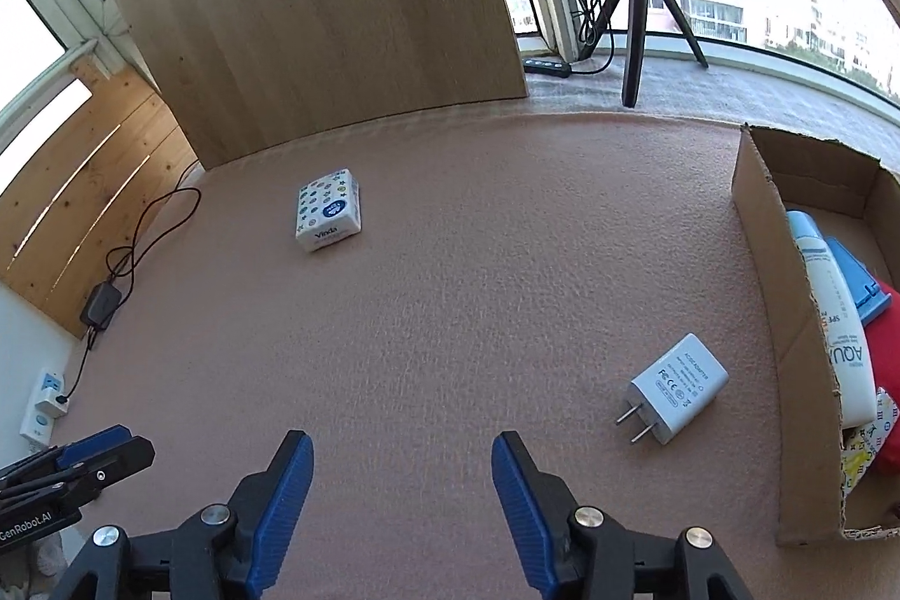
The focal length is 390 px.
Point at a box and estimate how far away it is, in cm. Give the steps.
Pixel: (329, 202)
Edge pixels: (296, 221), (358, 197)
Size in pixels = sqrt((358 - 296)^2 + (221 - 197)^2) = 66 px
Physical size: about 5.8 cm
Depth = focal length * physical size / size in pixels = 390 * 5.8 / 66 = 34.3 cm
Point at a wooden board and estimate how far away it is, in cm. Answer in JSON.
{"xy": [280, 18], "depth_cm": 35.1}
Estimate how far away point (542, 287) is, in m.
0.238
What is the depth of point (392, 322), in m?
0.269
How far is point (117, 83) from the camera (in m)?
0.468
